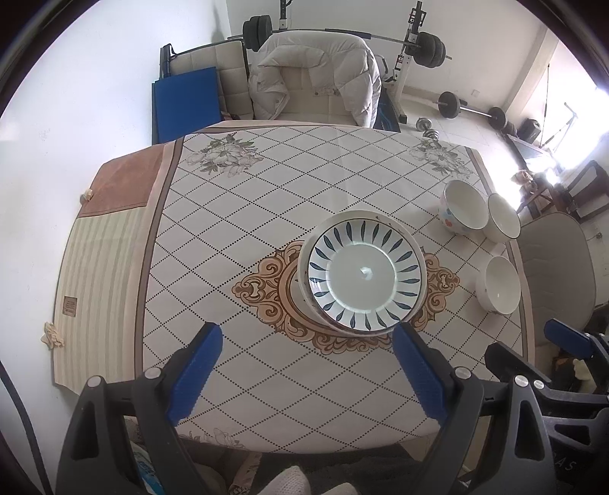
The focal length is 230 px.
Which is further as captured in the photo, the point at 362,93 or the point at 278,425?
the point at 362,93

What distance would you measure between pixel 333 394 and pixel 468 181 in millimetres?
576

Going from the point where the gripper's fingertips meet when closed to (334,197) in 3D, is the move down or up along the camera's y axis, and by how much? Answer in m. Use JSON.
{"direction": "up", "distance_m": 0.155}

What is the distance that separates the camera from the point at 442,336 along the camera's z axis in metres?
0.35

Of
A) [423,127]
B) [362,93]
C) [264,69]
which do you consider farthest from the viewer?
[423,127]

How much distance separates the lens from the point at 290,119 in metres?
0.95

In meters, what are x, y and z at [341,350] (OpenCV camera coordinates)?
(0.055, 0.143, 0.343)

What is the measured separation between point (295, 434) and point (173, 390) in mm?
326

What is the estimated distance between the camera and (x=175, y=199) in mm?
442

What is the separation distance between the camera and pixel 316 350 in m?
0.34

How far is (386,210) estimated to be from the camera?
0.43 meters

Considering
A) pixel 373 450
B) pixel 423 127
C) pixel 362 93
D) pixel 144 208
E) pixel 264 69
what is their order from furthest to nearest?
1. pixel 423 127
2. pixel 362 93
3. pixel 264 69
4. pixel 144 208
5. pixel 373 450

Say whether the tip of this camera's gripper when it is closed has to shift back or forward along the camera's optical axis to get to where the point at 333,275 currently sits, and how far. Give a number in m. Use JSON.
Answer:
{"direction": "forward", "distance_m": 0.231}

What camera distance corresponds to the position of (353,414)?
0.30 m

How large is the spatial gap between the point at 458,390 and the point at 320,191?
42.5 centimetres

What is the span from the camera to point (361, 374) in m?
0.33

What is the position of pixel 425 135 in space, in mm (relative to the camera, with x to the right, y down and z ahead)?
(926, -959, 1458)

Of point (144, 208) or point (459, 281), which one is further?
point (144, 208)

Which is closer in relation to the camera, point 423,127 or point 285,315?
point 285,315

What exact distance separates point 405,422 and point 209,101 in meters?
1.22

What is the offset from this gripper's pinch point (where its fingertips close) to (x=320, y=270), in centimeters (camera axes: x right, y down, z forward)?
(2.3, -1.7, 22.8)

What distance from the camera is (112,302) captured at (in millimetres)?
359

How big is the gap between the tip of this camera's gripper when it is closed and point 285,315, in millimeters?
241

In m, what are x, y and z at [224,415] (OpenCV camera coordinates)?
(-0.133, 0.254, 0.299)

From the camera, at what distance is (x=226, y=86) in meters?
0.83

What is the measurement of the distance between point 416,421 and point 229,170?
61.3cm

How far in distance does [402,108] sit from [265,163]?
1933 mm
